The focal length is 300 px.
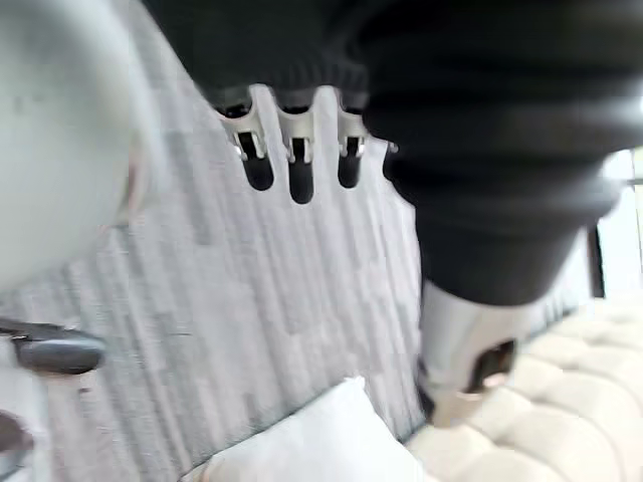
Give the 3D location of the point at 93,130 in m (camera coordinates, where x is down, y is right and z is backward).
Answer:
(-0.075, -0.150, -0.192)

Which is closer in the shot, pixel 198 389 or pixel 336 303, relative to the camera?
pixel 198 389

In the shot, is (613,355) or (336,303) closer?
(336,303)

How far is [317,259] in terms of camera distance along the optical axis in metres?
0.754

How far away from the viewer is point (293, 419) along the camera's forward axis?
64.1 cm

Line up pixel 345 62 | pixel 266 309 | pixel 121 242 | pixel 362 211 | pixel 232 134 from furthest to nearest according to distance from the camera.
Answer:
pixel 362 211
pixel 266 309
pixel 121 242
pixel 232 134
pixel 345 62

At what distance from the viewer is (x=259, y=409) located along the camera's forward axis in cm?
66.2

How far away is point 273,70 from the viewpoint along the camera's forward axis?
71 millimetres

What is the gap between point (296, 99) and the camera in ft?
0.420

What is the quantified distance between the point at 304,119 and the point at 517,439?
2.949 feet

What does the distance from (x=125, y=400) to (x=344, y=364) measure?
476mm

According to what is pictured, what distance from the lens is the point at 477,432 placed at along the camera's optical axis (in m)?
0.768

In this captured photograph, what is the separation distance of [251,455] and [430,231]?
0.664 m

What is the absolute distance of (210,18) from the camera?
0.058 metres

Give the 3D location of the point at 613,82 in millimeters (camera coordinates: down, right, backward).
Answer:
(-23, 39, -42)

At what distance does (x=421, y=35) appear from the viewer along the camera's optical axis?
44mm

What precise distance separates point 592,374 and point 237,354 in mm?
1018

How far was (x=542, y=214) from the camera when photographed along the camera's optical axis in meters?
0.051

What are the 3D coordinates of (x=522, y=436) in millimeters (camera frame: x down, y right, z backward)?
(452, 464, -732)

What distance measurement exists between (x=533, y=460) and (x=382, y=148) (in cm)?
83.8

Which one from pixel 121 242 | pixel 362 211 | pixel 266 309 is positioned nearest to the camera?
pixel 121 242

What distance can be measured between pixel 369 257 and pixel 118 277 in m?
0.573

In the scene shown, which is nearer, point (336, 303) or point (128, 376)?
point (128, 376)
